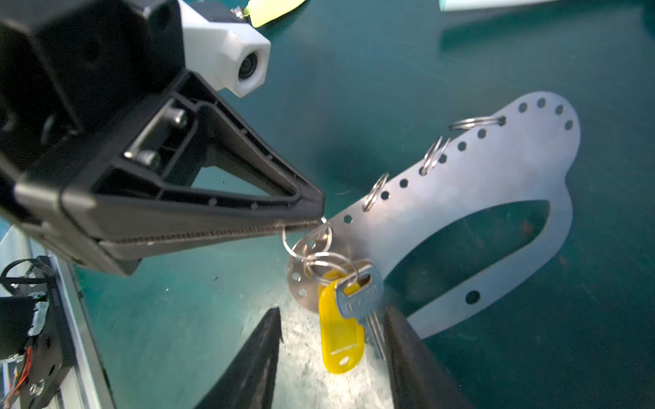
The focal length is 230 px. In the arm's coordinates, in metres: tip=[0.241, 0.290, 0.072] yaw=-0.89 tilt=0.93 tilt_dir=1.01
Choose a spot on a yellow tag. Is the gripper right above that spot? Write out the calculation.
Yellow tag: at (340, 333)
Going straight down, the gripper lands at: (335, 315)
Offset right in the image ≈ -0.001 m
Offset up in the image ≈ -0.007 m
Image right, in the arm's axes = (cos(yaw), sin(yaw)) = (cos(-0.89), sin(-0.89)) = (0.629, -0.777)
Image up, in the arm's axes = (-sin(yaw), cos(yaw)) = (0.777, 0.629)
Move = offset right × image right + offset up × image up = -0.001 × (0.629, -0.777) + (-0.007) × (0.777, 0.629) = (-0.006, -0.004) m
New position = tip + move = (0.241, 0.290) + (-0.006, -0.004) = (0.235, 0.286) m
Length of the move = √((-0.006)² + (-0.004)²) = 0.007 m
Lined up (within 0.02 m)? 0.007 < 0.02, so yes
